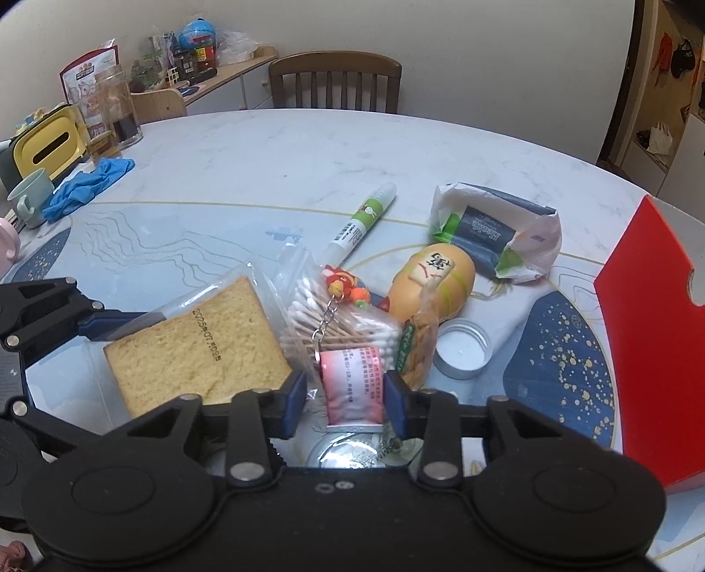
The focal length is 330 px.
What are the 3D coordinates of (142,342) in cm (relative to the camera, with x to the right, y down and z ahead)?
(-11.1, 2.3, 15.4)

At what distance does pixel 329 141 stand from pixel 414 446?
0.395 m

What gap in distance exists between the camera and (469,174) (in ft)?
1.174

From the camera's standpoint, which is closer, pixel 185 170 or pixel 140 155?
pixel 185 170

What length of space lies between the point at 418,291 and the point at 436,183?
0.205 meters

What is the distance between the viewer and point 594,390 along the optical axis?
7.22 inches

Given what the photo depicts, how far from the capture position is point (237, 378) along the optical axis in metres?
0.158

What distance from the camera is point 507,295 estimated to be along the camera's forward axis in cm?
24.0

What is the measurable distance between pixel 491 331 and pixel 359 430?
0.123m

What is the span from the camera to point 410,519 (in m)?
0.045

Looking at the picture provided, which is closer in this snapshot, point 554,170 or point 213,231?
point 213,231

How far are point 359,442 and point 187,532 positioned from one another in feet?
0.431

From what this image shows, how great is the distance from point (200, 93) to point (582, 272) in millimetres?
810

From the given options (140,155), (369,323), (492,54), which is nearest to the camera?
(369,323)

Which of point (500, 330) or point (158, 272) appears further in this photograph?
point (158, 272)

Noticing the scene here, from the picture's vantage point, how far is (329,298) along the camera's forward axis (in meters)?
0.194

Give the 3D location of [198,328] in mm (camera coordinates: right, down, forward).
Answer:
(-78, 14, 162)

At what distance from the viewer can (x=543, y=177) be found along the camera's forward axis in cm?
36.8

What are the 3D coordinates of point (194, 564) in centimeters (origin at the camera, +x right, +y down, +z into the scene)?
(-2.2, 3.8, 3.2)

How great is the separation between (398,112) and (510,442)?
1205 millimetres

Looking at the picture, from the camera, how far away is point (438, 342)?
0.214 metres

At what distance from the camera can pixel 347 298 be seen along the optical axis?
0.639 ft

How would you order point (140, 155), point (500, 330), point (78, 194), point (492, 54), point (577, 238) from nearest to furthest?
point (500, 330) < point (577, 238) < point (78, 194) < point (140, 155) < point (492, 54)
